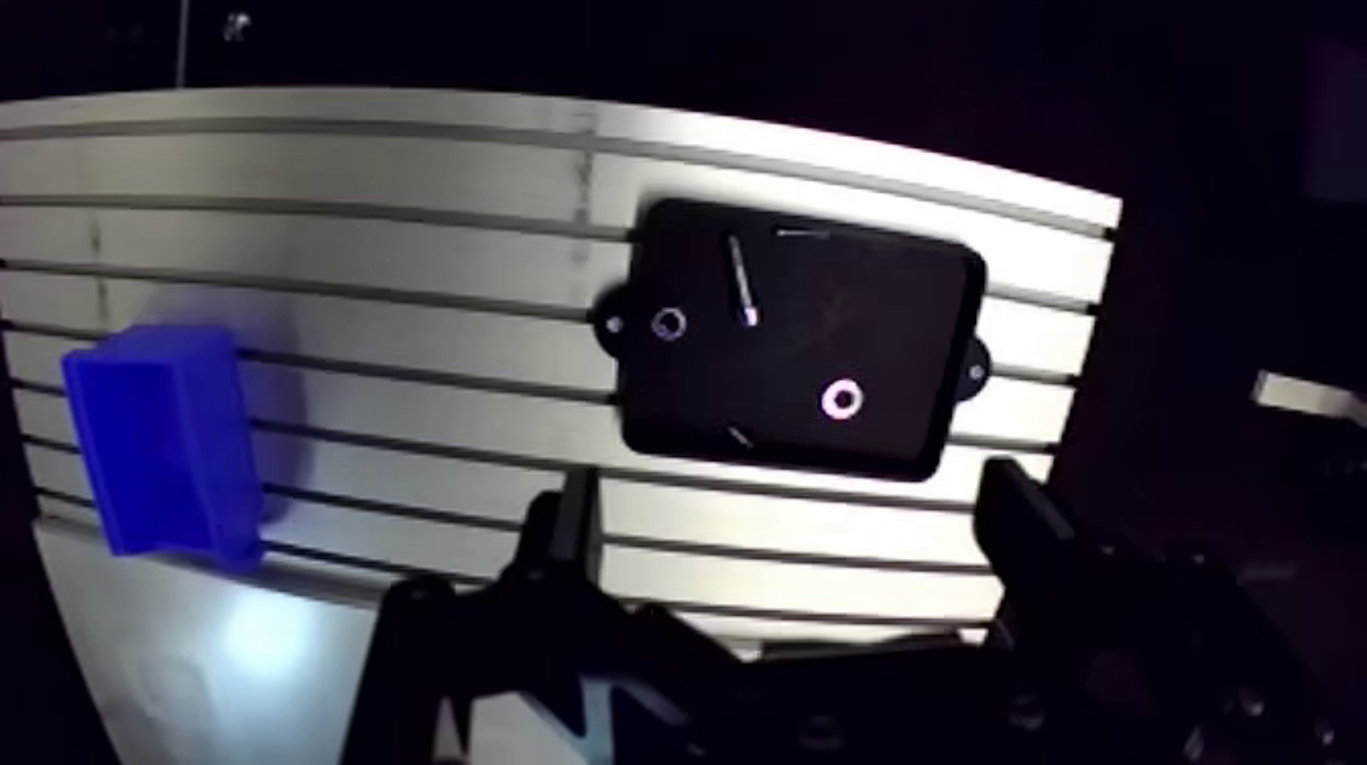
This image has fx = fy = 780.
Could you tell me the width of the black tray located at [898, 306]? Give it in cm.
15.1
How far do you reckon the blue bin located at [161, 438] is from the black tray located at [898, 306]? Give it in cm.
50.6
